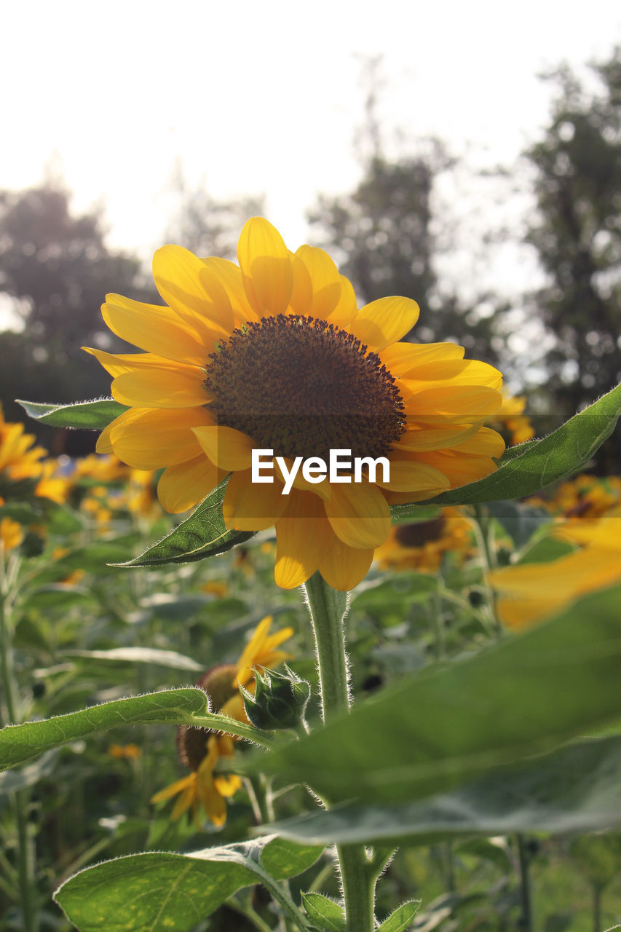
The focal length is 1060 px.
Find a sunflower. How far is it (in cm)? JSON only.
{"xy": [292, 399], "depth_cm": 41.2}
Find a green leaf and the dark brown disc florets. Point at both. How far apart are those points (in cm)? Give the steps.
Green leaf: at (194, 536), depth ≈ 36.4 cm
Dark brown disc florets: at (304, 389), depth ≈ 41.8 cm
Offset in the image plane ≈ 6.6 cm
Depth offset = 41.8 − 36.4 = 5.4 cm
Straight-line distance = √(offset in the image plane² + depth offset²) = √(6.6² + 5.4²) = 8.5 cm
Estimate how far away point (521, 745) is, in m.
0.211
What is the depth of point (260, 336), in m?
0.419
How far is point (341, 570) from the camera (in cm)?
35.8
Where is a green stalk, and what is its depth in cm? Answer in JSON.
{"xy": [487, 560], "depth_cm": 77.1}
